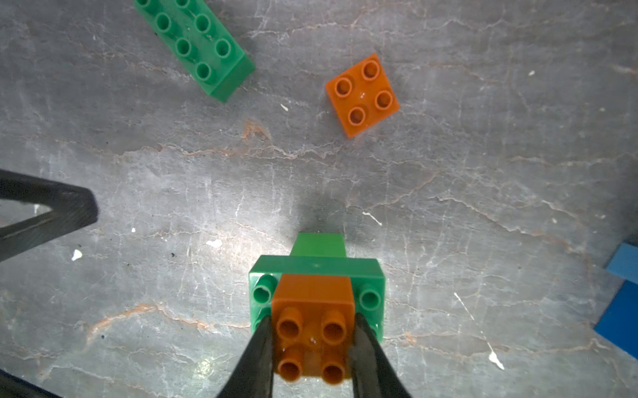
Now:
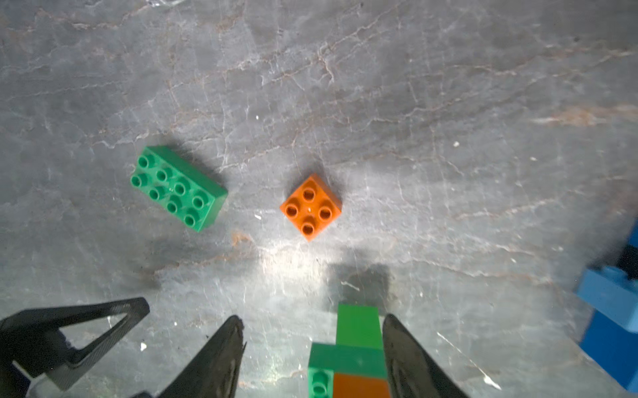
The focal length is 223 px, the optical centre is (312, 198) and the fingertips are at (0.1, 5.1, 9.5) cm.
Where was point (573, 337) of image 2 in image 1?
[590, 318]
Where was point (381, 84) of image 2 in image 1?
out of view
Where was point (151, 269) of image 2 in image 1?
[121, 148]
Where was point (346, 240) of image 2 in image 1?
[382, 160]
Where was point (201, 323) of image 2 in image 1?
[169, 235]
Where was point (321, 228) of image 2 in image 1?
[374, 119]
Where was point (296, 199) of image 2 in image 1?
[352, 75]
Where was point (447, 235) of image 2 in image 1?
[495, 177]
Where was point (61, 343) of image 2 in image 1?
out of view
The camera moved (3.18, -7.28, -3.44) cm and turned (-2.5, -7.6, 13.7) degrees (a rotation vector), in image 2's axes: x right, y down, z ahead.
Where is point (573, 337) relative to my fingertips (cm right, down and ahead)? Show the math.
Same point in image 1: (590, 318)
Lens distortion: small
With the camera's turn undone = (590, 318) rotated by (2.5, 7.6, -13.7) degrees = (700, 244)
Shift in x = 700 − 573 = 127 px
Pixels from centre = 700 − 312 = 388 px
Depth = (focal length × move right − pixels from centre × move ahead) ÷ shift = (223 × 3.18 − 388 × (-3.44)) ÷ 127 = (709.14 − (-1334.72)) ÷ 127 = 2043.86 ÷ 127 = 16.1 cm
Right of the camera ≈ 18.9 cm
Down from the camera ≈ 9.4 cm
From the fingertips = (right, down, depth) − fingertips = (18.9, 9.4, 16.1) − (0.1, 5.1, 9.5) = (18.8, 4.3, 6.6) cm
Between the fingers? no
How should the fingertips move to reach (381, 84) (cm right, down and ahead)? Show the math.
Same point in image 1: out of view, so can't triangulate
Depth ≈ 14.5 cm
Right of the camera ≈ 4.5 cm
Down from the camera ≈ -6.9 cm
From the fingertips = (right, down, depth) − fingertips = (4.5, -6.9, 14.5) − (0.1, 5.1, 9.5) = (4.4, -12.0, 5.0) cm
Between the fingers? no
